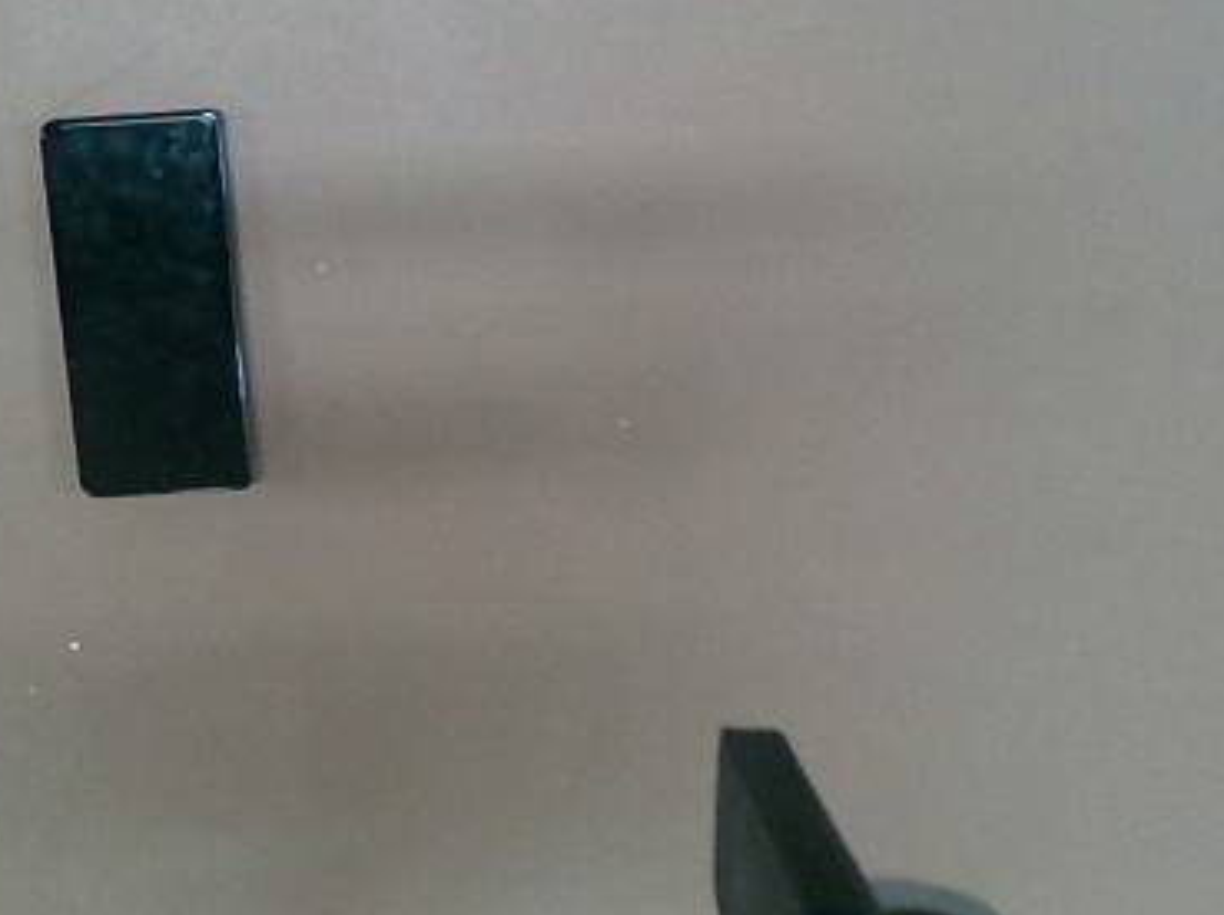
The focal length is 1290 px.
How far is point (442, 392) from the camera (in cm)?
54.6
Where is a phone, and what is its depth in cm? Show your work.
Location: (137, 183)
Edge pixels: (130, 117), (165, 493)
Size in the image = sqrt((165 - 130)**2 + (493 - 117)**2) = 378 px
Physical size ~ 15.7 cm
Distance = focal length * physical size / size in the image = 1290 * 15.7 / 378 = 53.6 cm
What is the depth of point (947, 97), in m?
0.528
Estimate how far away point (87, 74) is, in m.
0.514
